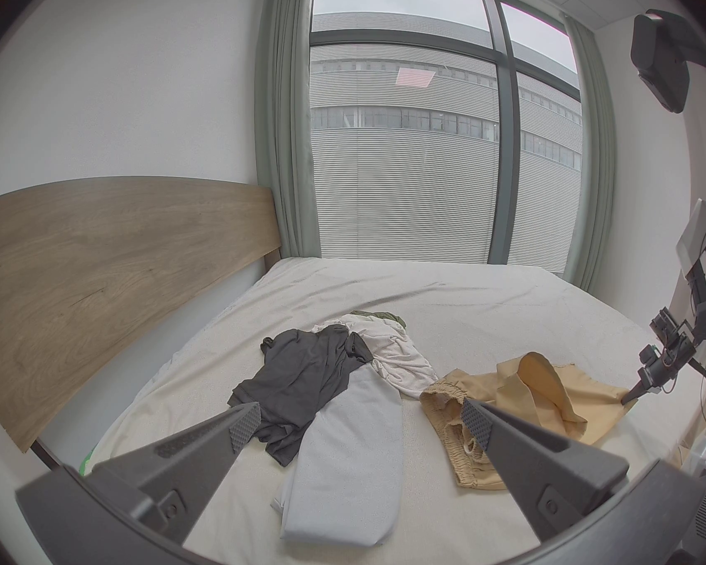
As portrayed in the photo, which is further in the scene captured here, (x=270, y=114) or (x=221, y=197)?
(x=270, y=114)

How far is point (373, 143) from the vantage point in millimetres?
1341

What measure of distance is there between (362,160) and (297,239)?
0.70 metres

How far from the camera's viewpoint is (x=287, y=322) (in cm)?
65.6

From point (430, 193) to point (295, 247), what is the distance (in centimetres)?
102.6

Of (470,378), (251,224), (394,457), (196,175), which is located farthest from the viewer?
(251,224)

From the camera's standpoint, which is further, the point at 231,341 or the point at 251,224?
the point at 251,224

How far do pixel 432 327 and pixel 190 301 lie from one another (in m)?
0.78

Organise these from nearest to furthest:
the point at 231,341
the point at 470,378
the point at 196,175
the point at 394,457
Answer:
1. the point at 394,457
2. the point at 470,378
3. the point at 231,341
4. the point at 196,175

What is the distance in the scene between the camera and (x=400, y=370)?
1.436ft

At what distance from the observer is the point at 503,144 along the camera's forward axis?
47.99 inches

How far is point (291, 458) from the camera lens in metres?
0.25

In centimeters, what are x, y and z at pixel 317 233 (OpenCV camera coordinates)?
(-23.4, -33.0, 141.7)

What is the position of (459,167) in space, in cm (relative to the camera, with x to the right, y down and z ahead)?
(76.5, -84.1, 135.7)

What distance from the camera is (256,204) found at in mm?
1086

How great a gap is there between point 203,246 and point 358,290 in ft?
2.05

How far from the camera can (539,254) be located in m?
1.42

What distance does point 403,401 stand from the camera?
38.7 centimetres

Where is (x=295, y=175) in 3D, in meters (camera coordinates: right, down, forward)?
(-0.350, -0.657, 1.221)

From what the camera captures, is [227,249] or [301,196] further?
[301,196]

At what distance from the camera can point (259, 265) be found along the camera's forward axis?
1.31 metres

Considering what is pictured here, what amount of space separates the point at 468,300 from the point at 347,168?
1.16m

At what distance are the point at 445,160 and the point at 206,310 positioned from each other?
1684 mm
